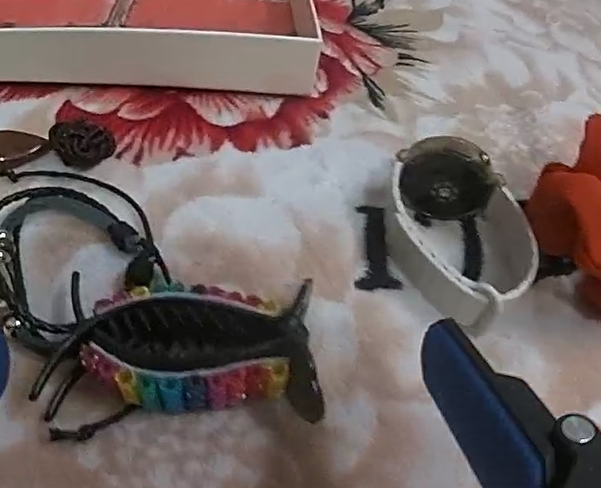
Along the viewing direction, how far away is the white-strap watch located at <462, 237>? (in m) about 0.211m
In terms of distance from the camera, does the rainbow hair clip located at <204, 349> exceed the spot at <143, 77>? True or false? false
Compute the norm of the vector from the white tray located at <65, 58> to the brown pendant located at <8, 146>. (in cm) about 5.8cm
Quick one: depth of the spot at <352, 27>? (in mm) about 329mm
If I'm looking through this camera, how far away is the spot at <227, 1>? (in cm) about 32.2cm
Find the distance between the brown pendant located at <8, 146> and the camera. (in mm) about 197mm
